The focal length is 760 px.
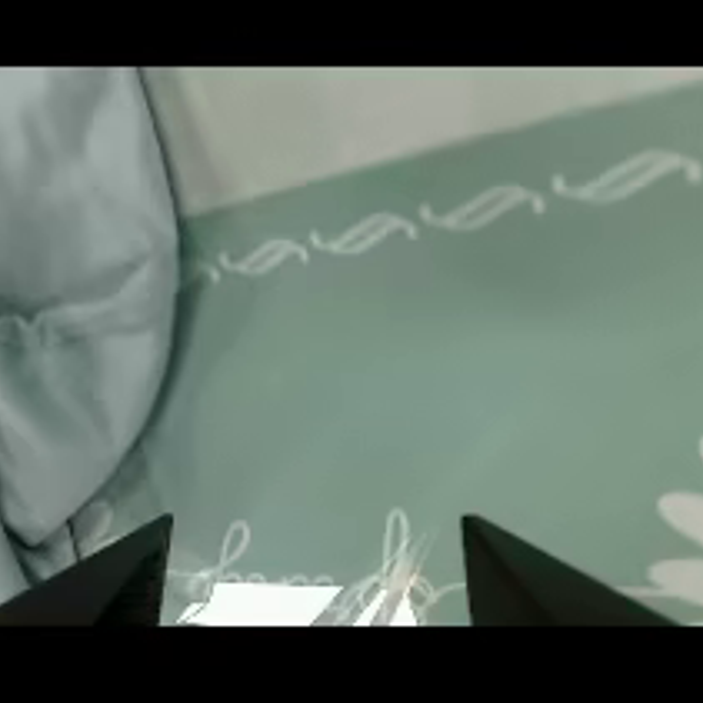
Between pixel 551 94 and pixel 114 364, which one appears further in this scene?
pixel 114 364

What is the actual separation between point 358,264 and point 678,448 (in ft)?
0.335

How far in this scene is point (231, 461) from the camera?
28.1cm

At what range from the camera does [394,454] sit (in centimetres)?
24.6

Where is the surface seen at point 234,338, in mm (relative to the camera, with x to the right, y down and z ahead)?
(-40, -5, 263)

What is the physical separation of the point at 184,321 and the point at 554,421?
0.434 ft

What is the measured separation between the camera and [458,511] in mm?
241

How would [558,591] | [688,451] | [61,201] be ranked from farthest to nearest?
[61,201] > [688,451] > [558,591]

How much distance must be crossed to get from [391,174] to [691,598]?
143 mm

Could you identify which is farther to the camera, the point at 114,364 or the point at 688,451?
the point at 114,364

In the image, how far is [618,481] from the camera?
0.699ft

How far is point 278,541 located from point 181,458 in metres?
0.050

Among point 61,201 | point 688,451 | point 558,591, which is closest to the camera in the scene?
point 558,591

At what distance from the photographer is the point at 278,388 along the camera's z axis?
0.261 metres

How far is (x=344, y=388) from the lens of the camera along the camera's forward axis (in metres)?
0.248

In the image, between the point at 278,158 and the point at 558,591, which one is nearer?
the point at 558,591

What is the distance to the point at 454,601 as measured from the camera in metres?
0.251

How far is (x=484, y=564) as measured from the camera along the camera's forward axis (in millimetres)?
176

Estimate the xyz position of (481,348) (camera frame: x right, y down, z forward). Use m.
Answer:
(0.037, -0.001, 0.222)

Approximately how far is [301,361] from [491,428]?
0.066 metres

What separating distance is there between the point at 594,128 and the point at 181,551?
223 mm

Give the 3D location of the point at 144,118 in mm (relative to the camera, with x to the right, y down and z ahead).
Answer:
(-68, -77, 253)

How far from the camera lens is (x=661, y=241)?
0.193 metres
